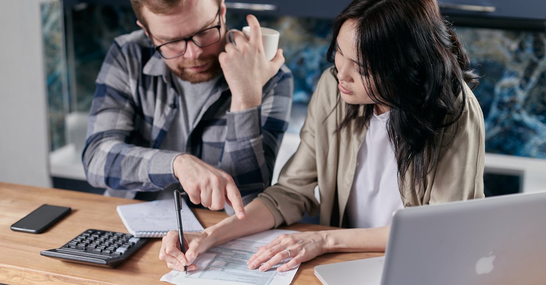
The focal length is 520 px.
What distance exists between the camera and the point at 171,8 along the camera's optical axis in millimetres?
1410

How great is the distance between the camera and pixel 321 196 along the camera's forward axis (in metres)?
1.44

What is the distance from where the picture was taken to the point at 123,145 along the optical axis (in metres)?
1.49

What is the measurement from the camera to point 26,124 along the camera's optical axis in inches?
105

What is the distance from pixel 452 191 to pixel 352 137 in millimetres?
293

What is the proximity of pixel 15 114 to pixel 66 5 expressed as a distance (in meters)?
0.62

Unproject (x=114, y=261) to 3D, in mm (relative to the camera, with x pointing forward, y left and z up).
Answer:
(1074, 325, -244)

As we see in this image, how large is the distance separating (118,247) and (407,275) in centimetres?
62

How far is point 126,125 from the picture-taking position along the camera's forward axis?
159cm

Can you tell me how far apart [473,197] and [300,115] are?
5.27 feet

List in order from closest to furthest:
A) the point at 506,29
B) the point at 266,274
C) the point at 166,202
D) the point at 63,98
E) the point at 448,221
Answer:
the point at 448,221
the point at 266,274
the point at 166,202
the point at 506,29
the point at 63,98

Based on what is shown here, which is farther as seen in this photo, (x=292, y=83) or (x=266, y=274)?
(x=292, y=83)

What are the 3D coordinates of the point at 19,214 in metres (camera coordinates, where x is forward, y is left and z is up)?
(1.32, 0.64, -0.18)

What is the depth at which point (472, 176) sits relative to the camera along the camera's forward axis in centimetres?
122

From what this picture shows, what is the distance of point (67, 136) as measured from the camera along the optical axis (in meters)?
2.79

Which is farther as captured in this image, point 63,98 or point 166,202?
point 63,98

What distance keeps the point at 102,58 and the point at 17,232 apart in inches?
74.3

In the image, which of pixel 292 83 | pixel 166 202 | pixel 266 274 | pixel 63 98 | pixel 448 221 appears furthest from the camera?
pixel 63 98

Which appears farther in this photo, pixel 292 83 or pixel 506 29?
pixel 506 29

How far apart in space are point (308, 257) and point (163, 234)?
1.13ft

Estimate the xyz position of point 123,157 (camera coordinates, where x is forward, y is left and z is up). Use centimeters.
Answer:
(147, 42, -4)

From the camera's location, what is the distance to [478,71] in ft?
8.25

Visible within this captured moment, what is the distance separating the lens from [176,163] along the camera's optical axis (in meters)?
1.33
